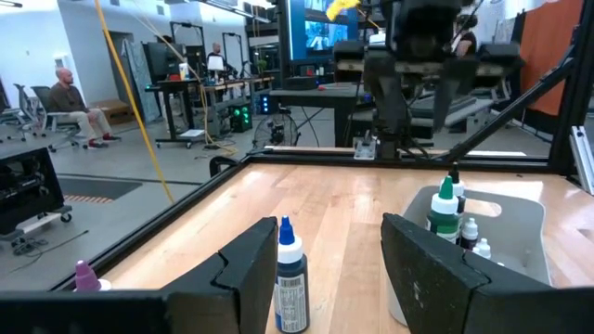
<question>Which is closer: pixel (419, 122), pixel (48, 211)?</question>
<answer>Pixel (419, 122).</answer>
<question>What's the distance to pixel (119, 268) from the camera position?</question>
<answer>Roughly 409mm.</answer>
<question>Please give distance of pixel (402, 205) from pixel (48, 211).</question>
<answer>Roughly 2723mm.</answer>
<question>Please report the distance between the lens and pixel (402, 205).</question>
<answer>Roughly 548mm.</answer>
<question>Quick one: depth of pixel (171, 176)?</question>
<answer>Roughly 3288mm.</answer>
<question>How far is it from pixel (419, 122) over to pixel (534, 183)?</question>
<answer>Roughly 470mm.</answer>
<question>Pixel (396, 78) or pixel (534, 183): which one is farther away from the camera?</question>
<answer>Pixel (534, 183).</answer>
<question>Say how far pixel (171, 176) is from pixel (119, 268).</question>
<answer>Roughly 3105mm.</answer>
